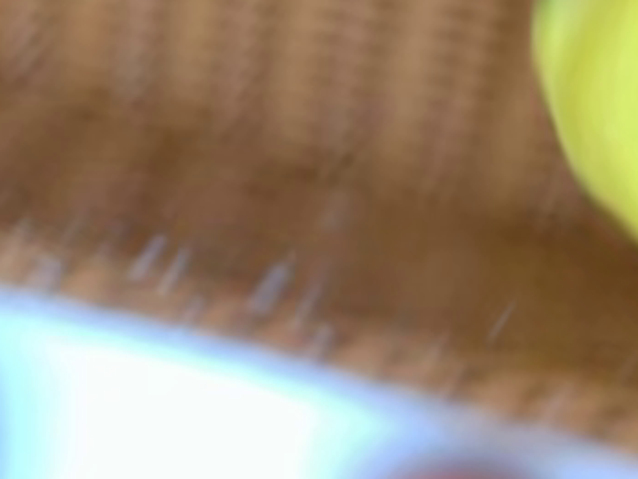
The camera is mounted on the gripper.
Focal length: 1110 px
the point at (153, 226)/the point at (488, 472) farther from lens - The point at (488, 472).
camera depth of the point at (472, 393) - 22.5 cm.
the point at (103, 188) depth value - 24.6 cm.
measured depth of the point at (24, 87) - 26.7 cm.
